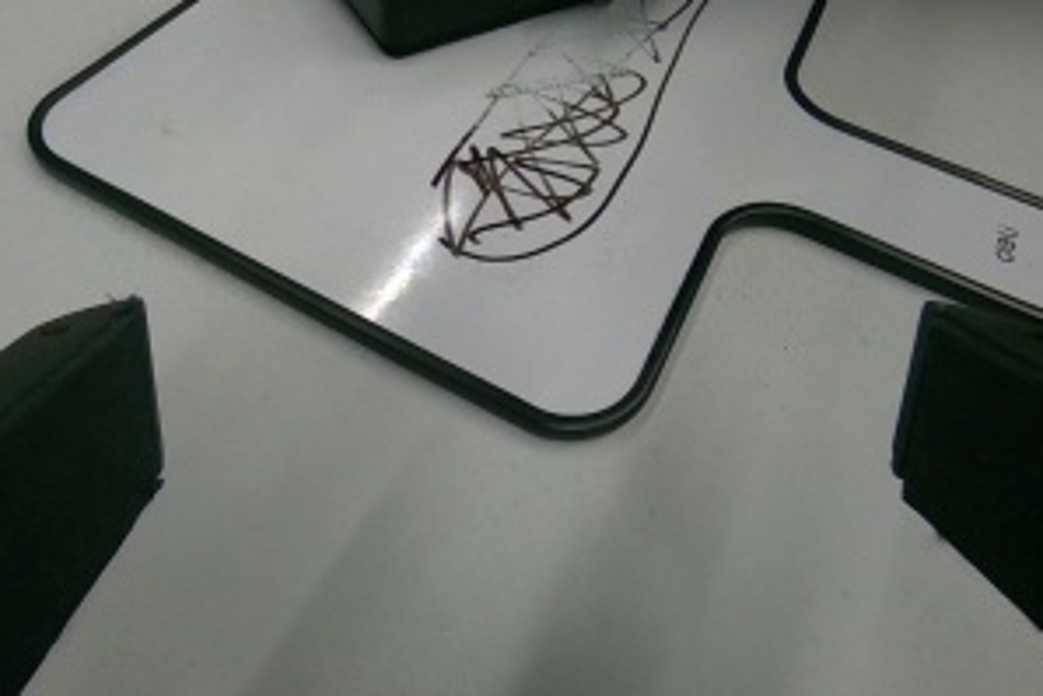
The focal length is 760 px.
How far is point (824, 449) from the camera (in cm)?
15.1
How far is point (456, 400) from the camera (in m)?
0.15
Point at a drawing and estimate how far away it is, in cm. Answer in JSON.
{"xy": [533, 173], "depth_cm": 18.7}
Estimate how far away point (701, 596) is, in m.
0.13
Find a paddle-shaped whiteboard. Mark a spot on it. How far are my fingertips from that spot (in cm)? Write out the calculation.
Where the fingertips would meet: at (523, 327), depth ≈ 11.4 cm
Paddle-shaped whiteboard: at (481, 194), depth ≈ 18.2 cm
Ahead = object depth - fingertip depth = 18.2 - 11.4 = 6.8 cm
Right of the fingertips ≈ -0.4 cm
Down from the fingertips ≈ -2.7 cm
Distance = √(ahead² + right² + down²) = √(6.8² + (-0.4)² + (-2.7)²) = 7.3 cm
